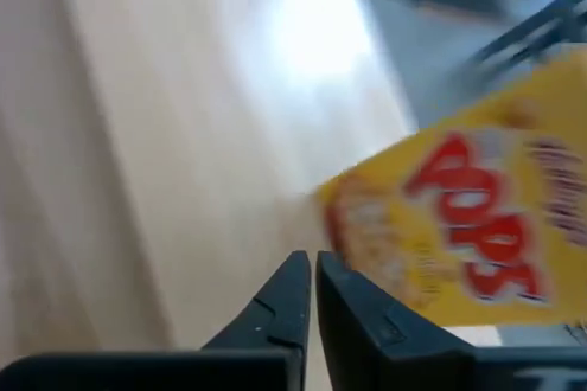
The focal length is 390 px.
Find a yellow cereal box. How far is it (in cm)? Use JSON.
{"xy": [497, 218], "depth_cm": 13.4}
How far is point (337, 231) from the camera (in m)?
0.191
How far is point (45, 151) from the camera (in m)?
0.177
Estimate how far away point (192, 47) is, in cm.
18.7
